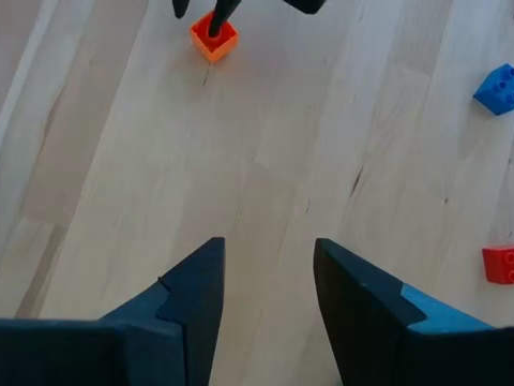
Input: What move in the plane perpendicular to the gripper's axis makes the tool tip face the small orange block near [216, 46] head-on?
Options: left: 3.0 cm, up: 7.6 cm | right: 3.0 cm, down: 7.6 cm | right: 3.0 cm, up: 7.6 cm | left: 3.0 cm, down: 7.6 cm
Output: left: 3.0 cm, up: 7.6 cm
Input: How much should the end effector move right or left, up or down, and forward or back to get to the small red block near [509, 258]?
Options: right: 23.6 cm, up: 10.4 cm, forward: 17.8 cm | left: 23.6 cm, up: 10.4 cm, forward: 17.8 cm | left: 23.6 cm, down: 10.4 cm, forward: 17.8 cm | right: 23.6 cm, down: 10.4 cm, forward: 17.8 cm
Output: right: 23.6 cm, down: 10.4 cm, forward: 17.8 cm
